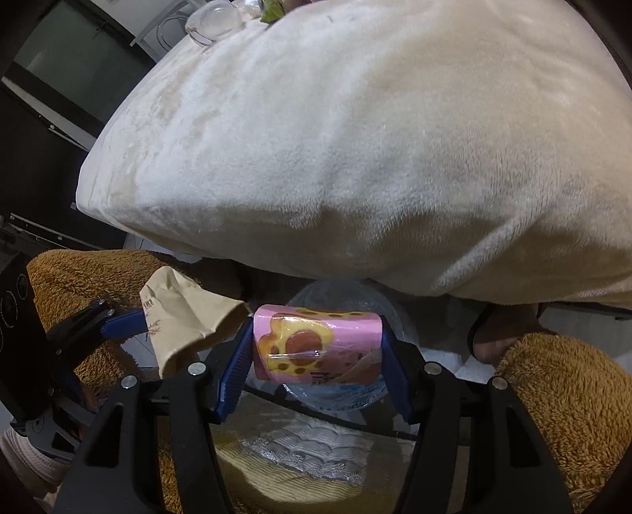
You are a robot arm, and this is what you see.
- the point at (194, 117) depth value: 16.4 centimeters.
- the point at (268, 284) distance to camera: 63.3 centimeters.
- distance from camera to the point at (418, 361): 8.0 centimeters.
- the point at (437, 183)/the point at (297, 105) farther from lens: The point at (297, 105).
